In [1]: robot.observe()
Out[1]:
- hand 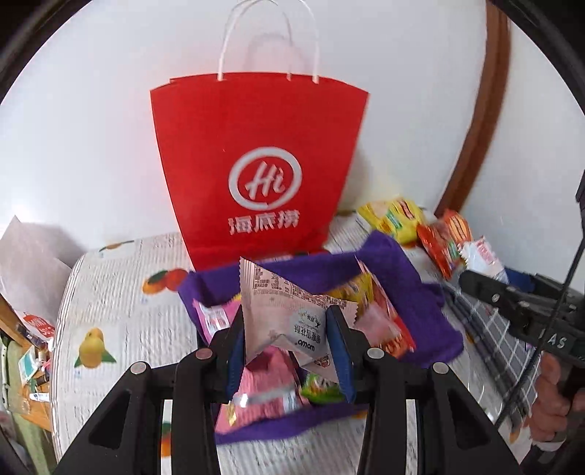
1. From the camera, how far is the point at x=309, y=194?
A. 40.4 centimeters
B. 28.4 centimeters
B
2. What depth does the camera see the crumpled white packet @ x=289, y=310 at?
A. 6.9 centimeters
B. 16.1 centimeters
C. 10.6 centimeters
C
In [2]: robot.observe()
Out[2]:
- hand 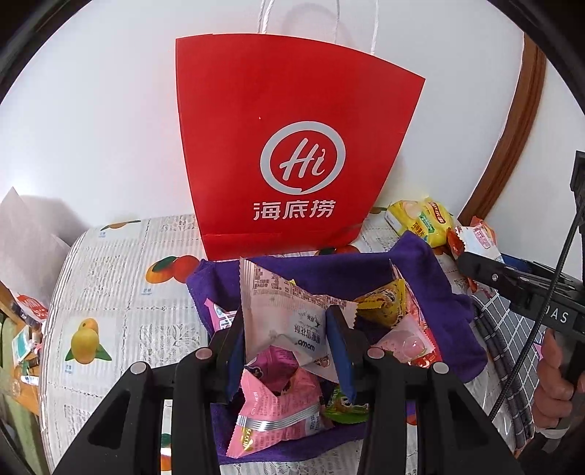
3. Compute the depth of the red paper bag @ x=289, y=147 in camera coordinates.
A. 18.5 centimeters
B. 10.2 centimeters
A
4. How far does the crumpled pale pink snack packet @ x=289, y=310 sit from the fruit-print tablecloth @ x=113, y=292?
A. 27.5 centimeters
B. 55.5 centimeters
A
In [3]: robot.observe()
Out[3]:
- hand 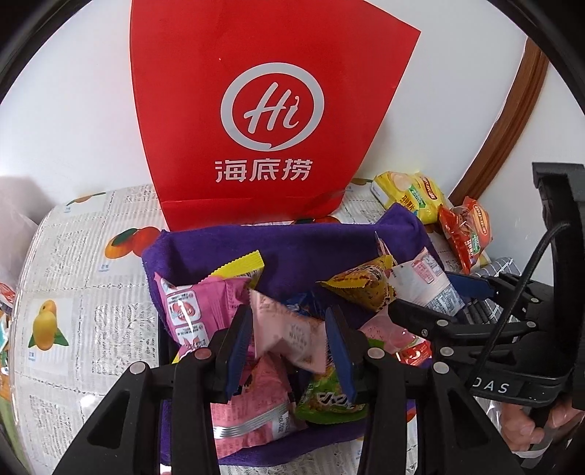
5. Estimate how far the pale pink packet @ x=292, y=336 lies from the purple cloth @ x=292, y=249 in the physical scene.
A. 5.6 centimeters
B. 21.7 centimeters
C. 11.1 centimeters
C
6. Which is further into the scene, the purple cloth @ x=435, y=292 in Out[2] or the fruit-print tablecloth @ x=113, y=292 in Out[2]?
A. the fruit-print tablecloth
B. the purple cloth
B
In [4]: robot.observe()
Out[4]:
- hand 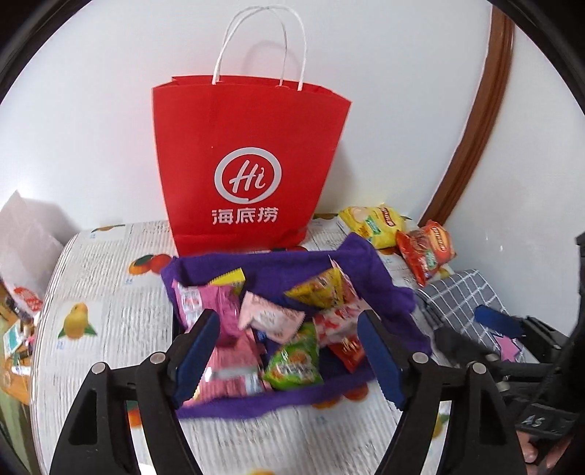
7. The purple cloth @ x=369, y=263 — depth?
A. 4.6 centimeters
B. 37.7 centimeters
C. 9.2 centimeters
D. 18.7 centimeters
B
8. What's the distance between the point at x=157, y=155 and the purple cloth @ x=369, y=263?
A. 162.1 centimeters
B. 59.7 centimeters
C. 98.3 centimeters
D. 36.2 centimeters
D
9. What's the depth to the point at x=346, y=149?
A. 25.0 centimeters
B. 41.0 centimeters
B
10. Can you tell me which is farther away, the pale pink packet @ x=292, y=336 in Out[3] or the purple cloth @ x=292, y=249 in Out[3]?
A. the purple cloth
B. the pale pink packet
A
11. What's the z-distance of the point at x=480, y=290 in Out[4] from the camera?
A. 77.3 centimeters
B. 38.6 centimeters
B
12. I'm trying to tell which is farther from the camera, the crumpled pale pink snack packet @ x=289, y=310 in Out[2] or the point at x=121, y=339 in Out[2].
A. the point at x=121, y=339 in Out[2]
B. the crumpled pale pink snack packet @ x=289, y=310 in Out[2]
A
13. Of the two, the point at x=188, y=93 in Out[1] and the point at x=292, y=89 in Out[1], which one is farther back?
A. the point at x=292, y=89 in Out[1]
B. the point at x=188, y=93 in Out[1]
A
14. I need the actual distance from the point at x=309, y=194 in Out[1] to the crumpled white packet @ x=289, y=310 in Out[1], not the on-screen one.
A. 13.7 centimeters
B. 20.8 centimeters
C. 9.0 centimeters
B
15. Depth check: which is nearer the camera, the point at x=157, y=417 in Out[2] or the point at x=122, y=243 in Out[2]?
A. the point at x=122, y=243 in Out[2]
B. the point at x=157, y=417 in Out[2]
B
